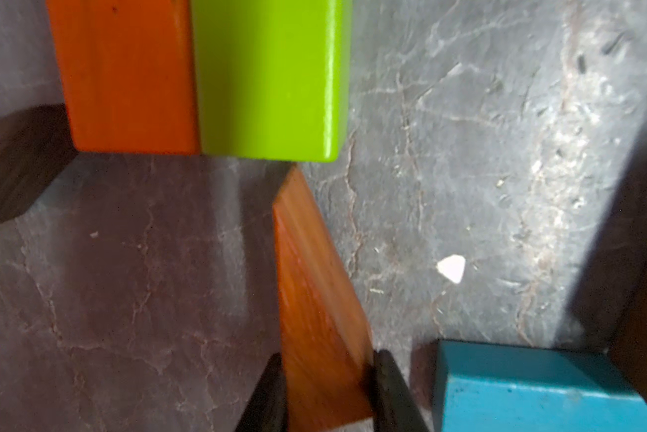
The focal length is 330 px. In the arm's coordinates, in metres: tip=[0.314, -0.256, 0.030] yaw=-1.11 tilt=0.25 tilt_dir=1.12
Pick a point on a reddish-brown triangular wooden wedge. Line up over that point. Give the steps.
Reddish-brown triangular wooden wedge: at (325, 327)
Spot straight below the gripper: (330, 369)
Error right in the picture ≈ 0.000 m
Error up in the picture ≈ 0.023 m
Picture right, in the arm's axes = (cos(yaw), sin(yaw)) = (cos(-1.11), sin(-1.11)) = (0.445, -0.896)
Picture up, in the arm's axes = (-sin(yaw), cos(yaw)) = (0.896, 0.445)
Move = error right * picture right + error up * picture up = 0.000 * (0.445, -0.896) + 0.023 * (0.896, 0.445) = (0.021, 0.010) m
Target = tip + move = (0.314, -0.256) + (0.021, 0.010) = (0.335, -0.246) m
Length of the move = sqrt(0.021^2 + 0.010^2) = 0.023 m
Lined up before the move (within 0.02 m)? 0.023 >= 0.02, so no
